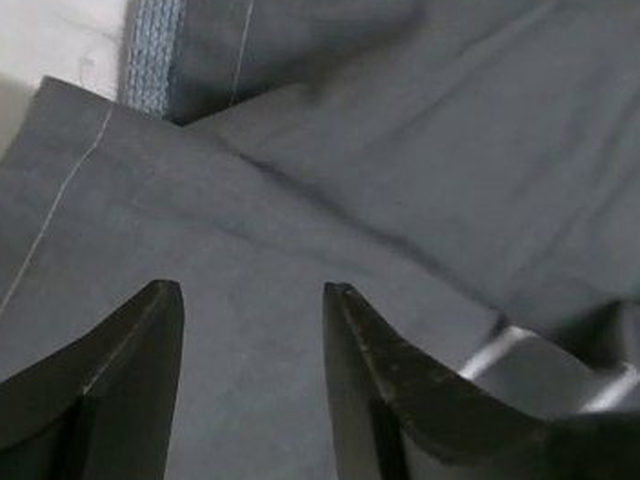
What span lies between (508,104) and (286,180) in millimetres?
100

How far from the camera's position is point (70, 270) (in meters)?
0.23

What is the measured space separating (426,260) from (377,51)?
84mm

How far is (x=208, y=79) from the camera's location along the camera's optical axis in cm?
23.6

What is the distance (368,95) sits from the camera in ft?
0.86

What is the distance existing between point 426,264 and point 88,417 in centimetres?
21.7

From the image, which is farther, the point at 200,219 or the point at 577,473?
the point at 200,219

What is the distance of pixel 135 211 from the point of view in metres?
0.23

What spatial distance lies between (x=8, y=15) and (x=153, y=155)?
2.42 inches

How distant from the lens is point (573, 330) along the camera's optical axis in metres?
0.32

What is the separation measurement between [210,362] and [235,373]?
0.44 inches

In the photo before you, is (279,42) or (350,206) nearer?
(279,42)

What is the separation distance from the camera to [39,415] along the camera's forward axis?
0.255 ft

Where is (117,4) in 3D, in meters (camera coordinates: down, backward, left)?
(-0.076, -0.223, 0.066)

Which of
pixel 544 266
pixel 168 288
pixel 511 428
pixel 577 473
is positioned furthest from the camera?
pixel 544 266

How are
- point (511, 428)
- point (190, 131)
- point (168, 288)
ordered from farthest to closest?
1. point (190, 131)
2. point (168, 288)
3. point (511, 428)

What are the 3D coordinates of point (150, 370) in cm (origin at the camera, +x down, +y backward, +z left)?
(2.1, -11.4, 2.8)

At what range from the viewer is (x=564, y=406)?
299 millimetres

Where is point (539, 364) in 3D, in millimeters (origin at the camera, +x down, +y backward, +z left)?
(53, -311, -93)

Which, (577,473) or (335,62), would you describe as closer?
(577,473)

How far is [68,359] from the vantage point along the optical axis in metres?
0.10

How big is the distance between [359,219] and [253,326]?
0.06 metres

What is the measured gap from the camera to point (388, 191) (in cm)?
27.1
